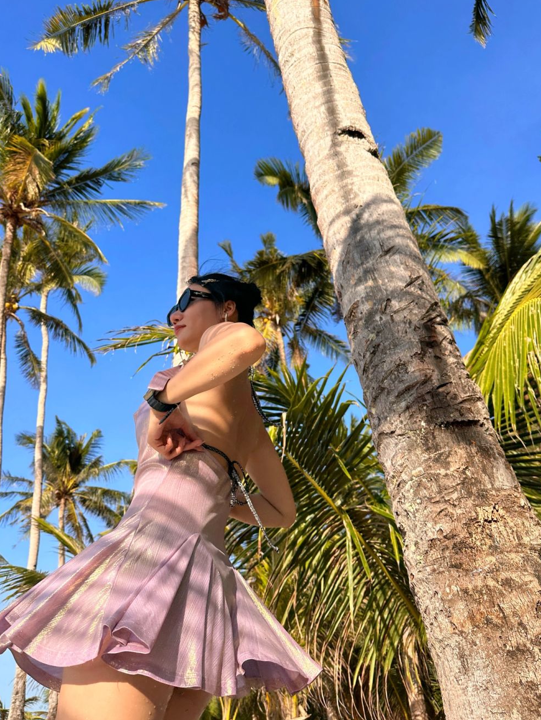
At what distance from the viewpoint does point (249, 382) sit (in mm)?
1647

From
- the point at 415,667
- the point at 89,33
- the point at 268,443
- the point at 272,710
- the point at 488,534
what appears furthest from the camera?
the point at 89,33

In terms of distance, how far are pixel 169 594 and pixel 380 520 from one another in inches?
116

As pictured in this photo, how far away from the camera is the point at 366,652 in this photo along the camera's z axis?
12.5ft

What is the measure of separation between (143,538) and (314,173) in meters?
1.44

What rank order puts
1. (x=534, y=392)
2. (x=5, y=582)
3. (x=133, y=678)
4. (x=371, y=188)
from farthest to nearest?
(x=5, y=582), (x=534, y=392), (x=371, y=188), (x=133, y=678)

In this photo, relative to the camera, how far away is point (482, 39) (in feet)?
34.6

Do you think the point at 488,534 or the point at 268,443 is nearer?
the point at 488,534

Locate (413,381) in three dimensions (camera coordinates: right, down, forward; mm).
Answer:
(361, 54, 1568)

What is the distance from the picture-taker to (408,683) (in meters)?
5.10

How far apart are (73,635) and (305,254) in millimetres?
18347

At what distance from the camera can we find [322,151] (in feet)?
7.13

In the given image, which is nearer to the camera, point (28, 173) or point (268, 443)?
point (268, 443)

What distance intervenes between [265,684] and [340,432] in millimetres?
2963

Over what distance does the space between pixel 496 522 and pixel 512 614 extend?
0.62ft

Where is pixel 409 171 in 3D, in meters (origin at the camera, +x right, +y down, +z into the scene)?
(3.97, -5.40, 17.64)

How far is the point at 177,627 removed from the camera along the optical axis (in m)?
1.17

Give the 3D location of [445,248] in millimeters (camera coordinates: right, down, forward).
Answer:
(4981, -3160, 17525)

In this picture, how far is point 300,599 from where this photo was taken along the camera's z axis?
13.3 ft

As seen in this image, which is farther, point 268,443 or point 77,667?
point 268,443

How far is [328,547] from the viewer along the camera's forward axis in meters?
3.81

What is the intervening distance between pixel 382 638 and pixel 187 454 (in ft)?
9.60

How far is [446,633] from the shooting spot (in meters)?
1.29
